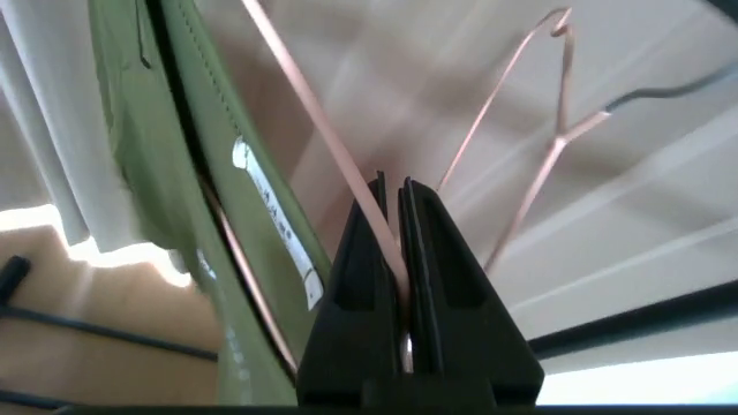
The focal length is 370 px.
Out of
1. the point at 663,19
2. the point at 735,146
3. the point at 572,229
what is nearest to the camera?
the point at 663,19

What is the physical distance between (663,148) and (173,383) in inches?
38.39

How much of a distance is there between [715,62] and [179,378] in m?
1.015

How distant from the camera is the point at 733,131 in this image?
1.342ft

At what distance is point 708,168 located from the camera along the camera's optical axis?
1.530ft

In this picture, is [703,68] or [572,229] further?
[572,229]

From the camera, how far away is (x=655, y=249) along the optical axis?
63.6 centimetres

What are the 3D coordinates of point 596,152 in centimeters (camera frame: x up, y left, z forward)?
(6.8, -28.7, 46.3)

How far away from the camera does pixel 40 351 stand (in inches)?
28.85

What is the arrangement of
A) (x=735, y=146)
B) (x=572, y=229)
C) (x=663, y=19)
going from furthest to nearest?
1. (x=572, y=229)
2. (x=735, y=146)
3. (x=663, y=19)

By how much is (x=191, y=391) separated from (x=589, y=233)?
86.4 cm

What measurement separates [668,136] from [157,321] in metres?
0.982

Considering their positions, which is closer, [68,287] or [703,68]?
[703,68]

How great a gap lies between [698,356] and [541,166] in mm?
664

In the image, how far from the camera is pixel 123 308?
0.818 metres

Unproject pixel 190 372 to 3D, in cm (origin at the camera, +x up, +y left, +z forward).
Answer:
(-37.2, 39.6, 82.5)

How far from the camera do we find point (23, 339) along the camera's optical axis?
72.9cm

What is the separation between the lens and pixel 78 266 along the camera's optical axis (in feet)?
2.662

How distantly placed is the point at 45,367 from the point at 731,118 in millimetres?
1159

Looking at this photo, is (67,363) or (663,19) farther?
(67,363)

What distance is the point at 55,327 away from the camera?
0.756m

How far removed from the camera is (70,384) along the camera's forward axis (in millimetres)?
733

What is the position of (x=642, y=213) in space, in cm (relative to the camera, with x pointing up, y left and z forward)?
(-1.1, -42.3, 56.6)
